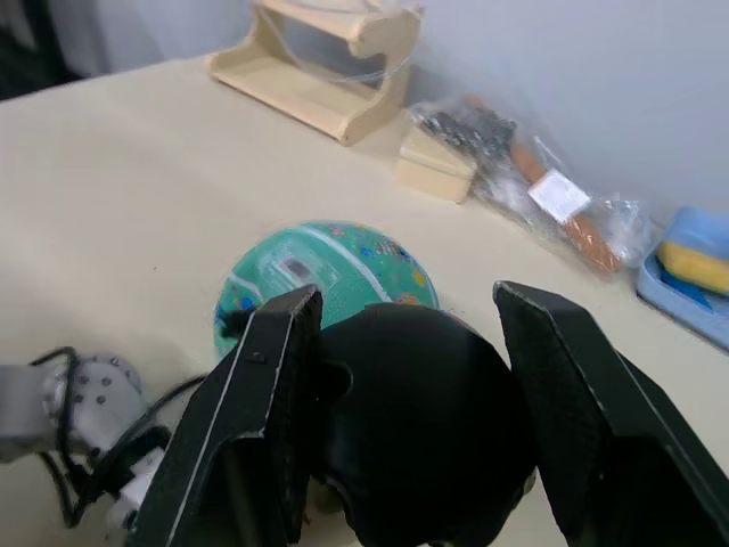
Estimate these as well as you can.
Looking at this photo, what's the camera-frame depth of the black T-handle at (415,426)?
7.1 cm.

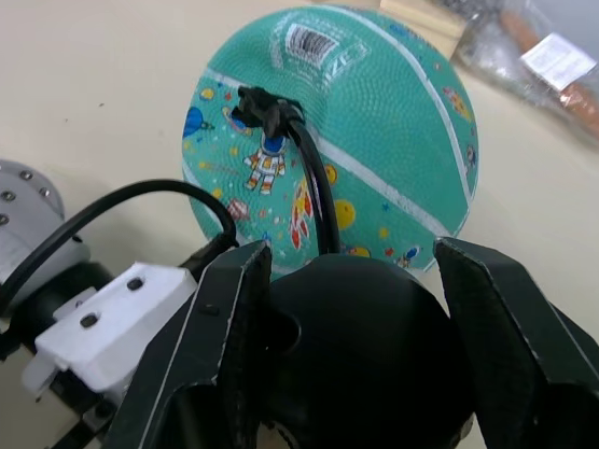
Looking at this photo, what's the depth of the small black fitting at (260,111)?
18.6 cm.

